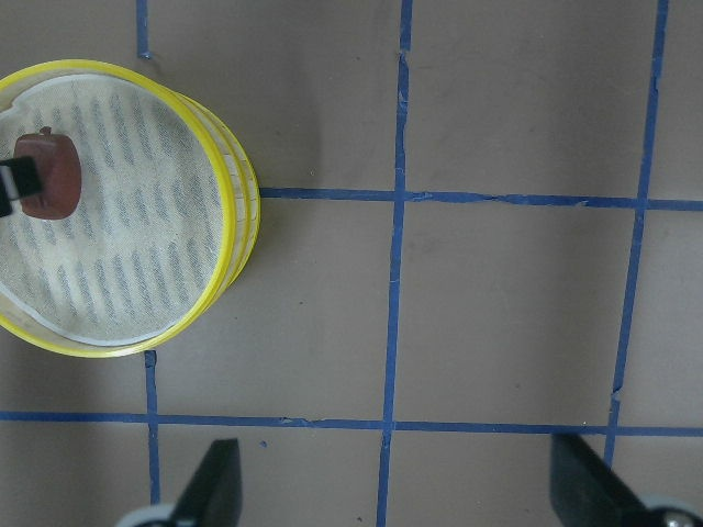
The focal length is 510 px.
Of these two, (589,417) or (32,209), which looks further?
(589,417)

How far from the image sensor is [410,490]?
547 millimetres

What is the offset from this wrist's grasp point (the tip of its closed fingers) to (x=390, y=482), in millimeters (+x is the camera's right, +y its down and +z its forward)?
(27, 176, 385)

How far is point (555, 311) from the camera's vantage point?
51.3 cm

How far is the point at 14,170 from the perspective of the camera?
1.126 ft

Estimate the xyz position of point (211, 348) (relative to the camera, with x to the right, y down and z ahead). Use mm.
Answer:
(-145, 87, 521)

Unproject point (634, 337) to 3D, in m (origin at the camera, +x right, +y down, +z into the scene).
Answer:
(0.286, 0.075, 0.519)

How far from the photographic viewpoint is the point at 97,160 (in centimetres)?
40.3

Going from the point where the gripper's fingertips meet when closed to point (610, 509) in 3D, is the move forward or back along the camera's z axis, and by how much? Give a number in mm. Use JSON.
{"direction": "back", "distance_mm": 49}

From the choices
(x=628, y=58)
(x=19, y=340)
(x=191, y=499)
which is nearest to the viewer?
(x=191, y=499)

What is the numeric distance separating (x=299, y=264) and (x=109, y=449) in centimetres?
28.5

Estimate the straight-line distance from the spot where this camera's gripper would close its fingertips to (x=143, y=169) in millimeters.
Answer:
331

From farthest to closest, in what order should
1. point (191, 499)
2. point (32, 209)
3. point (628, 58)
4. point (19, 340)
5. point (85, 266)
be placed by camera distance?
point (19, 340)
point (628, 58)
point (85, 266)
point (32, 209)
point (191, 499)

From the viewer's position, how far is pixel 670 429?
0.54 meters

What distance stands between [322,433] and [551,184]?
0.34m

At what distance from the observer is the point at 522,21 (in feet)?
1.54

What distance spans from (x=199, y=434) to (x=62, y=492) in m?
0.17

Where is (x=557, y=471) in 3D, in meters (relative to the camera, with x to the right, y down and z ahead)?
(0.057, 0.058, 0.142)

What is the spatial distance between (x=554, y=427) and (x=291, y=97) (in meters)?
0.43

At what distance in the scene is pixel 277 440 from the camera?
21.15 inches

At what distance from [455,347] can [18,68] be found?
1.639 feet

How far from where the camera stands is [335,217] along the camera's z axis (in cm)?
49.9

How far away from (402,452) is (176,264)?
0.31 metres

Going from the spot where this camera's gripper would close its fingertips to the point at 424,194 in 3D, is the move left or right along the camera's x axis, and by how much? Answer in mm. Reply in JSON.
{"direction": "right", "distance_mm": 57}

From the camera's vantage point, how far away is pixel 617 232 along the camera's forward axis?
499 millimetres

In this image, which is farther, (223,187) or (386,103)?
(386,103)

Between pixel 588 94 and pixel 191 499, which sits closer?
pixel 191 499
